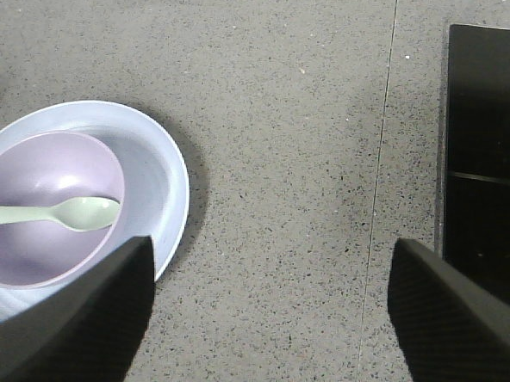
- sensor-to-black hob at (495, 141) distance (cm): 41.1
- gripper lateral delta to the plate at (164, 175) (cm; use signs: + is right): -10.2
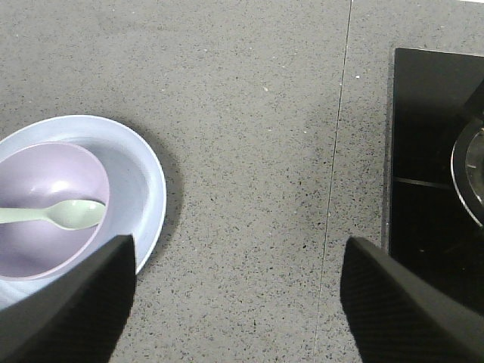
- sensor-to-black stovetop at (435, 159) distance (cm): 40.6
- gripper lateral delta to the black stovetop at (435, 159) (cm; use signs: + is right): 21.0
